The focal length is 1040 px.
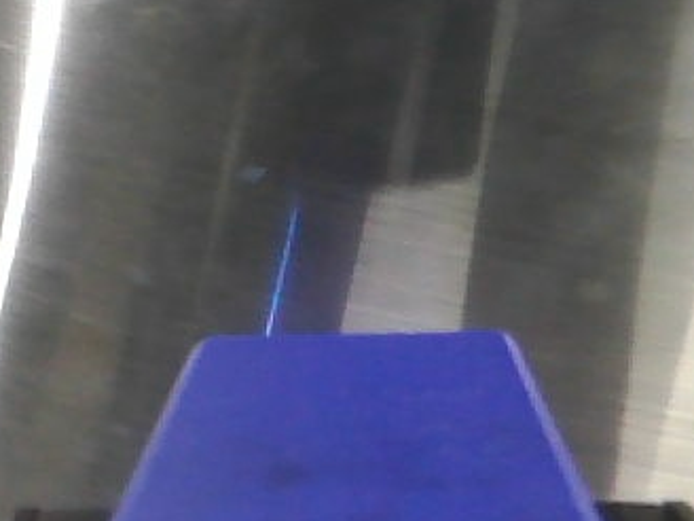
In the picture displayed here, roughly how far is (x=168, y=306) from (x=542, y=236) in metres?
0.077

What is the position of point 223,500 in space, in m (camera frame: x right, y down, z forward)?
(-0.010, 0.020, 0.087)

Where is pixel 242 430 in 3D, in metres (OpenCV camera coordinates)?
(-0.010, 0.016, 0.100)

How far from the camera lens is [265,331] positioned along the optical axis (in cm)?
21.3

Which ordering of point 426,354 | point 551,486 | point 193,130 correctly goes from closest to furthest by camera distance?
point 551,486
point 426,354
point 193,130

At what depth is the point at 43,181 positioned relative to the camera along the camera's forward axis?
0.685 ft

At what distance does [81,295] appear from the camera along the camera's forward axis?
0.211 metres

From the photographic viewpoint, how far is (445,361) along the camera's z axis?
0.381 feet

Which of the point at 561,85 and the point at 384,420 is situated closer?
the point at 384,420

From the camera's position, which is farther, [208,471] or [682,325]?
[682,325]

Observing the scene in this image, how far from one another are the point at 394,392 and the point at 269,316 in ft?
0.349

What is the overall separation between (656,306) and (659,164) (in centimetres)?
2.9

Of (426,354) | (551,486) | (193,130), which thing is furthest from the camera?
(193,130)

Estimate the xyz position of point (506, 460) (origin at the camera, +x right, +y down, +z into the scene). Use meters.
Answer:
(0.014, 0.018, 0.092)

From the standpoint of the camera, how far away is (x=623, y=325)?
0.214 meters

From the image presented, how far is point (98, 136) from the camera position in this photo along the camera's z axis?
209mm

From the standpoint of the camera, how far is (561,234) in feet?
0.697

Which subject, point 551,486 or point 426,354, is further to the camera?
point 426,354

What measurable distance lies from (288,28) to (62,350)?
0.258 ft

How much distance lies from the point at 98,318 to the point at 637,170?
113mm

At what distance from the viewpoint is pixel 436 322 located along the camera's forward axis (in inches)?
8.36

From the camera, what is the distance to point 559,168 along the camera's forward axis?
0.694 ft

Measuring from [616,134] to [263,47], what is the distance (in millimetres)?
73
